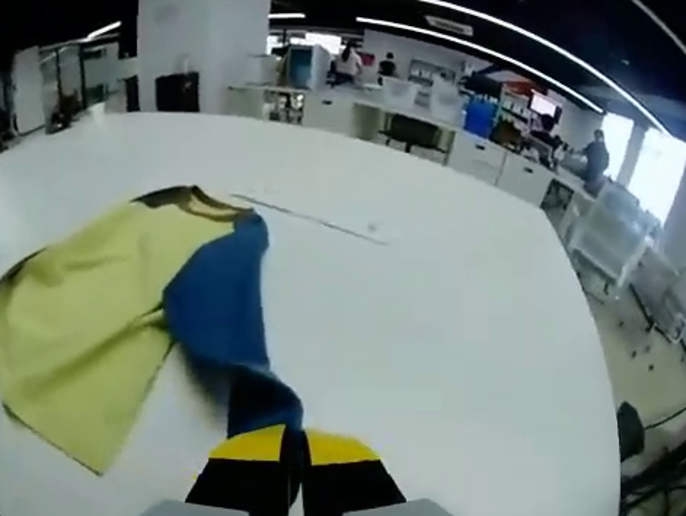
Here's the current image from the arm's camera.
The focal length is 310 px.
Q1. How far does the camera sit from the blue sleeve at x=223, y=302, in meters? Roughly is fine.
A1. about 0.29 meters

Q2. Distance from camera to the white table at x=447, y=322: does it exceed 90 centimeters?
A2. no

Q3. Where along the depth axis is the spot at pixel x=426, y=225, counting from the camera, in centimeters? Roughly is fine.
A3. about 56 centimeters

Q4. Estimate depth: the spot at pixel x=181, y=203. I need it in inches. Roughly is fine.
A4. about 18 inches

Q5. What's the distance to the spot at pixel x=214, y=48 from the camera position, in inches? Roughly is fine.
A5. about 87 inches

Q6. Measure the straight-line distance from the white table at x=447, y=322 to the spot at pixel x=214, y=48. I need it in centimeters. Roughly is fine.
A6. about 303 centimeters

